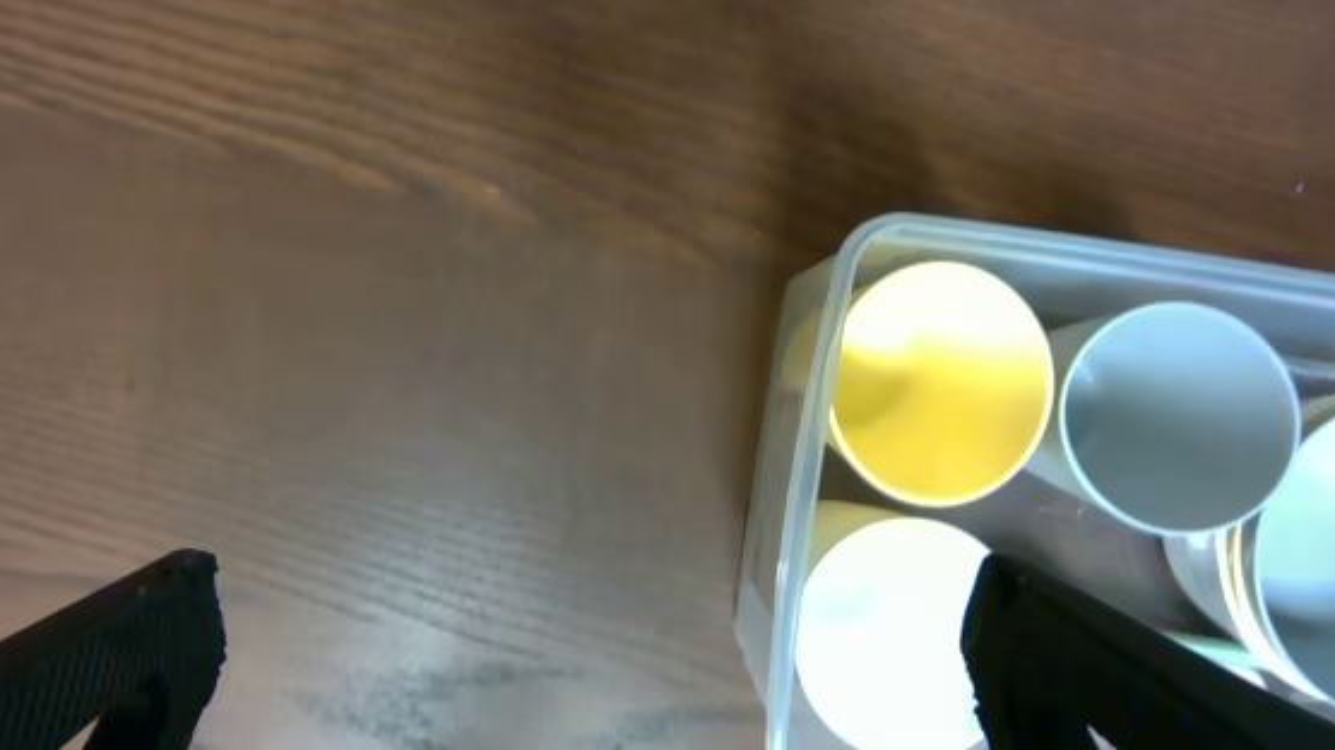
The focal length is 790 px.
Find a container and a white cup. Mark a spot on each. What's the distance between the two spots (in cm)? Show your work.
Container: at (1083, 277), depth ≈ 25.9 cm
White cup: at (1172, 429), depth ≈ 28.4 cm
Gap in the image plane ≈ 7.3 cm
Depth gap = 28.4 − 25.9 = 2.5 cm
Straight-line distance = √(gap in the image plane² + depth gap²) = √(7.3² + 2.5²) = 7.7 cm
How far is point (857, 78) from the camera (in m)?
0.342
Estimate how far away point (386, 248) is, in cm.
33.1
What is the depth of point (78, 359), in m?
0.324
